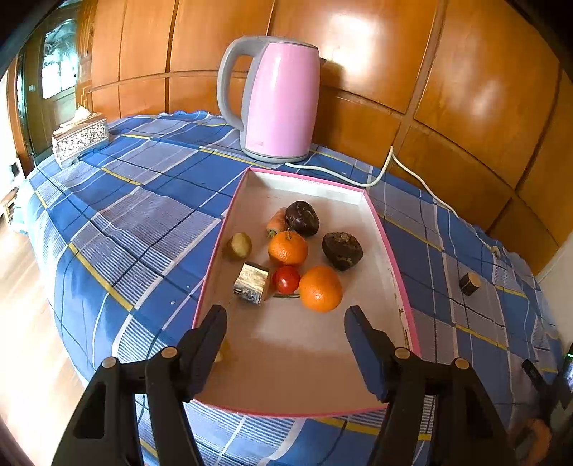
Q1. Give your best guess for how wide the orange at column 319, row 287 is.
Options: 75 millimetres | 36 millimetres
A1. 36 millimetres

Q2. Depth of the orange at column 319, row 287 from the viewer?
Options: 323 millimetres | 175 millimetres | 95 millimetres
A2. 175 millimetres

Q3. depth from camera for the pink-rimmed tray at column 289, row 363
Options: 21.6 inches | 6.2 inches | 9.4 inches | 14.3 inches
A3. 6.2 inches

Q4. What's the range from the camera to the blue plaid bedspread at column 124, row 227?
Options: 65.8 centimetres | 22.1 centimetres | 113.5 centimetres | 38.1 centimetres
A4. 22.1 centimetres

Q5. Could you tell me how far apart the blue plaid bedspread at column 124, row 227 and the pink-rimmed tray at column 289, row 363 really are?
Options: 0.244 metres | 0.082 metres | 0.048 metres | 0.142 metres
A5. 0.244 metres

